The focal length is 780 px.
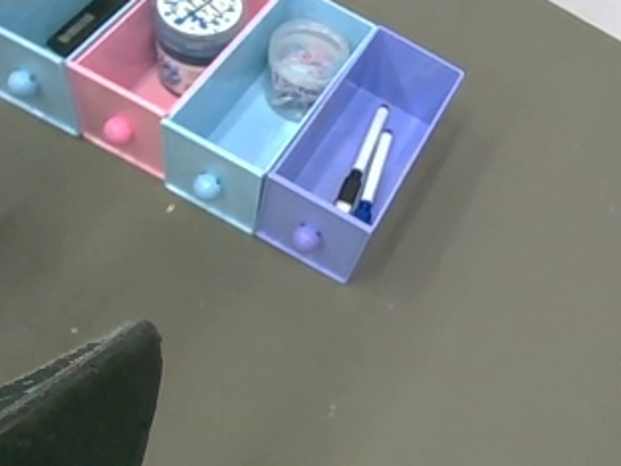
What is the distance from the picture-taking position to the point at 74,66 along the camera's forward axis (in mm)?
517

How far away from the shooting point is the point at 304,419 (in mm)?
495

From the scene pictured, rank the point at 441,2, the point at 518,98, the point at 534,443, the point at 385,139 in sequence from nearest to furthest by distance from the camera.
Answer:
the point at 534,443
the point at 385,139
the point at 518,98
the point at 441,2

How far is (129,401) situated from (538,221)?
19.90 inches

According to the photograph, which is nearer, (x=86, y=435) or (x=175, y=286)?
(x=86, y=435)

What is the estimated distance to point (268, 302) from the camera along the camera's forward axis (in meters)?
0.533

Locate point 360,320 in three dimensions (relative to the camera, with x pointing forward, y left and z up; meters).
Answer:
(0.534, -0.035, -0.060)

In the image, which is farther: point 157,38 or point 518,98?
point 518,98

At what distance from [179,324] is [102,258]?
0.070 m

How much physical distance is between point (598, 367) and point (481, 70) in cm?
28.0

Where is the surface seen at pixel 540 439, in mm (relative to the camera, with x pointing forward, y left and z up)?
(504, -153, -138)

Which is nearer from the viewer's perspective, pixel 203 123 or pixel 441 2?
pixel 203 123

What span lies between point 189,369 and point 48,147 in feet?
0.644

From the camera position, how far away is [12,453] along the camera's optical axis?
98 mm

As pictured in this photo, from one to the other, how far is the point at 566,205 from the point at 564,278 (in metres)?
0.068

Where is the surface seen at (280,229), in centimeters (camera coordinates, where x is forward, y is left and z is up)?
(53.5, 1.9, 0.3)

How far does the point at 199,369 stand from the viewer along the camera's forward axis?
504 mm

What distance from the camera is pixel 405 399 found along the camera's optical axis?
509mm

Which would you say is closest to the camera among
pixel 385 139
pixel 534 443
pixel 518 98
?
pixel 534 443

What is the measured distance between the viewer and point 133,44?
1.884 ft

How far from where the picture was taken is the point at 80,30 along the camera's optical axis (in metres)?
0.612

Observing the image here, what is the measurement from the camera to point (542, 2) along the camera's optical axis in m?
0.728

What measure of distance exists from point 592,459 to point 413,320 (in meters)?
0.152
